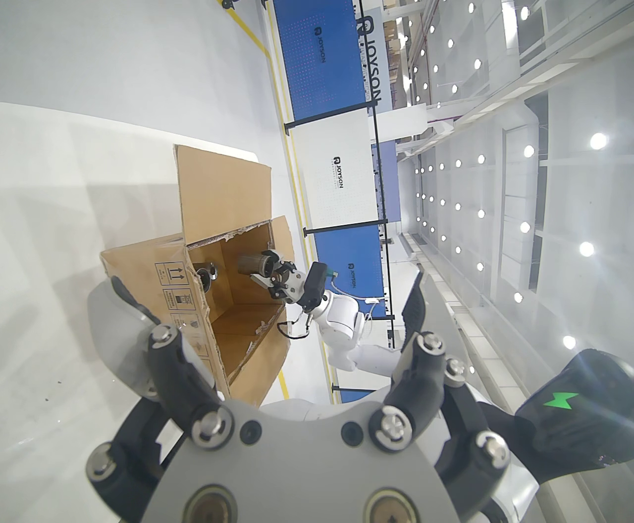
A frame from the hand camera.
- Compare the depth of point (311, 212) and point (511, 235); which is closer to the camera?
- Point (311, 212).
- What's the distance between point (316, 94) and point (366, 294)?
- Approx. 9.0 feet.
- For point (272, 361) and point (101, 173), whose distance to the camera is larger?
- Point (272, 361).
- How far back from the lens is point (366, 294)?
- Approx. 11.6 feet.
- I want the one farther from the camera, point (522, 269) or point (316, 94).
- Point (522, 269).
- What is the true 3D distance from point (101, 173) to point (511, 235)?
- Approx. 19.8 feet.
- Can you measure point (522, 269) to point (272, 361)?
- Approx. 18.3 feet.
